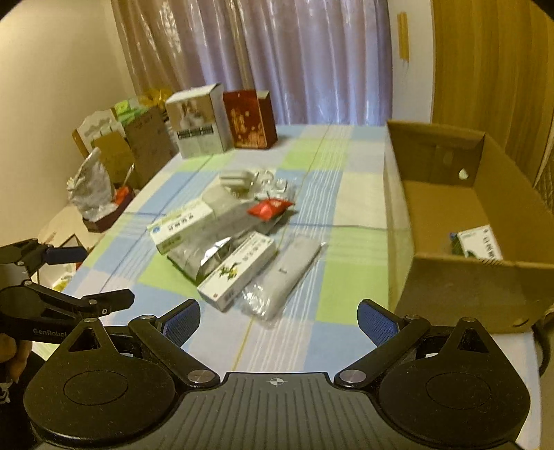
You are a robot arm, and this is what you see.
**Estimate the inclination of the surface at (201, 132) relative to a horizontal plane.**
about 89 deg

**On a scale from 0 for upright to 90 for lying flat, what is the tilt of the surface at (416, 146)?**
about 0 deg

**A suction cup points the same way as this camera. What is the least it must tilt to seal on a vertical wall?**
about 41 deg

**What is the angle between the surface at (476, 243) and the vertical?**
about 70 deg

